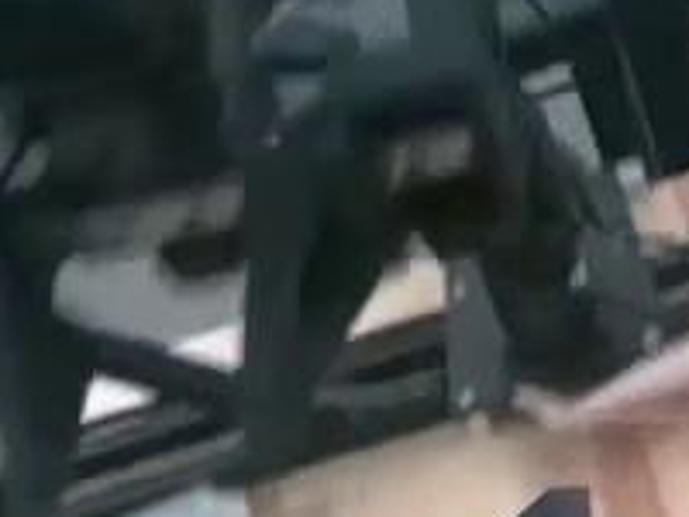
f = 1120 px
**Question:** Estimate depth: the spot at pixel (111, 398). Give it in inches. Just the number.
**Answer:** 31.0

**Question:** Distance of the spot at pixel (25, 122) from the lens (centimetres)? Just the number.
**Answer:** 30.4

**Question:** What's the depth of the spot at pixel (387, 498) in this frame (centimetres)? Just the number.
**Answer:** 60.9

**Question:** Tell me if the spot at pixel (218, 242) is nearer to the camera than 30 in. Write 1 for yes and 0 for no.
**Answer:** 1

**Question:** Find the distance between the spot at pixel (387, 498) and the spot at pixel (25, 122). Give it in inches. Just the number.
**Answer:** 14.1

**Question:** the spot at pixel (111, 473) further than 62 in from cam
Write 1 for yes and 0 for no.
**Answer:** 0

